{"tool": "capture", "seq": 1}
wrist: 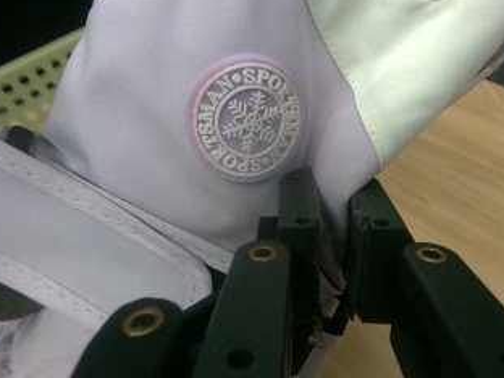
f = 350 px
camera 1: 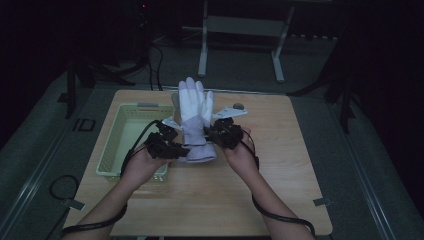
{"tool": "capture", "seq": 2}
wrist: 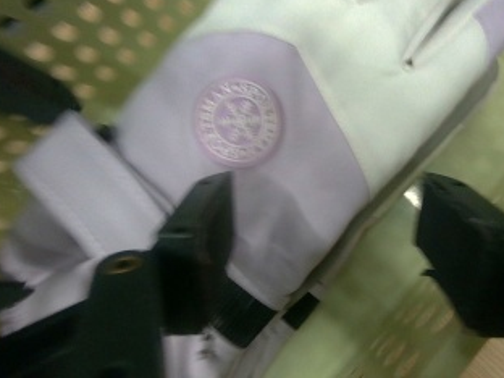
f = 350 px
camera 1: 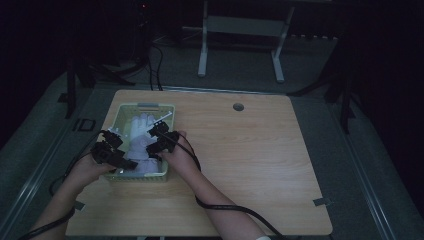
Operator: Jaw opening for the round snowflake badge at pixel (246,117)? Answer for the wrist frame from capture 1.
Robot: 2.9 centimeters
